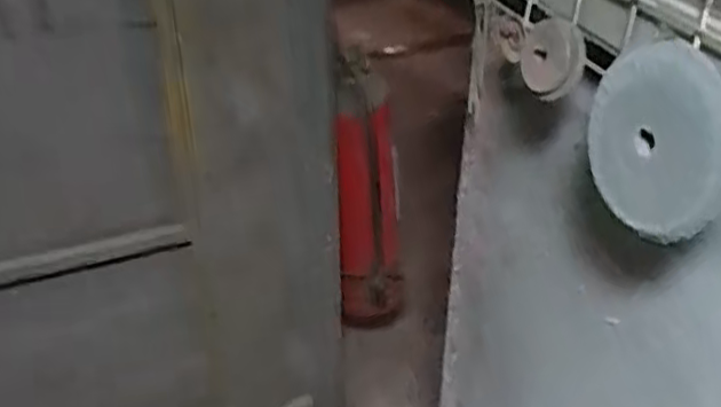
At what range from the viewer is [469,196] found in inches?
29.63

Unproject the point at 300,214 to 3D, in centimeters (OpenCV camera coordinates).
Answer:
(-11.7, 2.2, 147.8)

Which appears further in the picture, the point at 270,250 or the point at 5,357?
the point at 270,250

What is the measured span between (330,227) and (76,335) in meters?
0.511

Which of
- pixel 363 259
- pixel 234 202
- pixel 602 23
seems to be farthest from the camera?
pixel 363 259

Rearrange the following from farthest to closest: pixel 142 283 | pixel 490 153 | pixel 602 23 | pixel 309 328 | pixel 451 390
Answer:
pixel 309 328 > pixel 142 283 > pixel 451 390 > pixel 490 153 > pixel 602 23

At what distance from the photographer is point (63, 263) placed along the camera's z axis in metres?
1.219

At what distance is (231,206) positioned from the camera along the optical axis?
4.681ft

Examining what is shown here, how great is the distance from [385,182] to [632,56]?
3.419 ft

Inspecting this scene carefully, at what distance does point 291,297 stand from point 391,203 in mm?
319

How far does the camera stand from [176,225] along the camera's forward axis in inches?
54.67

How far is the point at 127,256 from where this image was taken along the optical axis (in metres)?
1.286

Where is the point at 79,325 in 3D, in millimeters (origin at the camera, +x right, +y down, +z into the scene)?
(-472, 204, 1278)

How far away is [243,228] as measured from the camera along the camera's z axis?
1.485 m

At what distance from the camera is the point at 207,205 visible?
138.7 cm

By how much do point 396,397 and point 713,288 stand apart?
118.6cm

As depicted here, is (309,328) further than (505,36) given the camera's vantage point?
Yes

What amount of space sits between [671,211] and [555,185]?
228mm

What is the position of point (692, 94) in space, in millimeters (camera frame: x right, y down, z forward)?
(178, -58, 404)

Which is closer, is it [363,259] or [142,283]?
[142,283]

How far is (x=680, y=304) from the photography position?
0.537 metres

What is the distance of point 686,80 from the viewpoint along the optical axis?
1.331 feet

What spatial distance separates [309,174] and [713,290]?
0.953 meters
